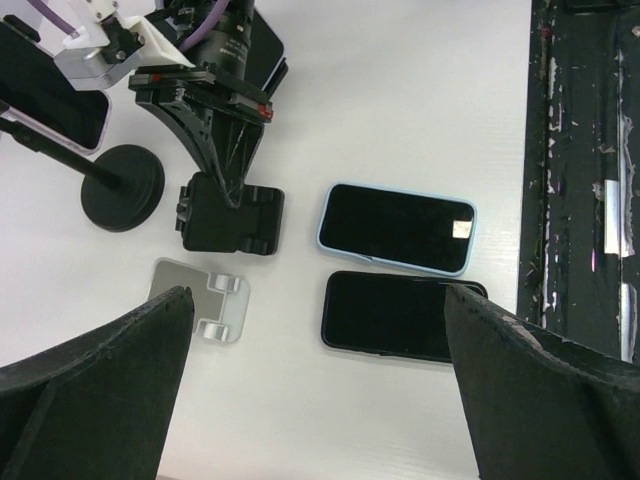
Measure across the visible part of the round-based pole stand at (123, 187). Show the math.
True size ≈ 10.9 cm
Edge pixels: (100, 226), (146, 149)
Size in the image = √((146 - 100)² + (226 - 149)²) = 90 px
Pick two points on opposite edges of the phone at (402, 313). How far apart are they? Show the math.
True size ≈ 7.4 cm
Edge pixels: (398, 356), (407, 276)
Size in the image = √((407 - 398)² + (356 - 276)²) = 81 px
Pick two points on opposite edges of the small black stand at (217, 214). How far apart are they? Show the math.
True size ≈ 10.2 cm
Edge pixels: (177, 209), (280, 222)
Size in the image = √((280 - 177)² + (222 - 209)²) = 104 px
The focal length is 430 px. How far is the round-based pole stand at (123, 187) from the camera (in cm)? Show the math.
Distance from the camera = focal length · true size / size in the image = 430 · 10.9 / 90 = 52.1 cm
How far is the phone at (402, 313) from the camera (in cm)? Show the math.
Distance from the camera = focal length · true size / size in the image = 430 · 7.4 / 81 = 39.3 cm
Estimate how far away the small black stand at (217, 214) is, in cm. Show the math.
Distance from the camera = focal length · true size / size in the image = 430 · 10.2 / 104 = 42.2 cm
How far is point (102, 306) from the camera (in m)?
0.50
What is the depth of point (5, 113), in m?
0.34
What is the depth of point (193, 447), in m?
0.43
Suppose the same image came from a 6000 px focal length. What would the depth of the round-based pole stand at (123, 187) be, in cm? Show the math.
Distance from the camera = focal length · true size / size in the image = 6000 · 10.9 / 90 = 726.7 cm
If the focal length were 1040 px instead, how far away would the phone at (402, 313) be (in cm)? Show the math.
Distance from the camera = focal length · true size / size in the image = 1040 · 7.4 / 81 = 95.0 cm
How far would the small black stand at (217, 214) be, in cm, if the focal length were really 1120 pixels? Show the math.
Distance from the camera = focal length · true size / size in the image = 1120 · 10.2 / 104 = 109.8 cm
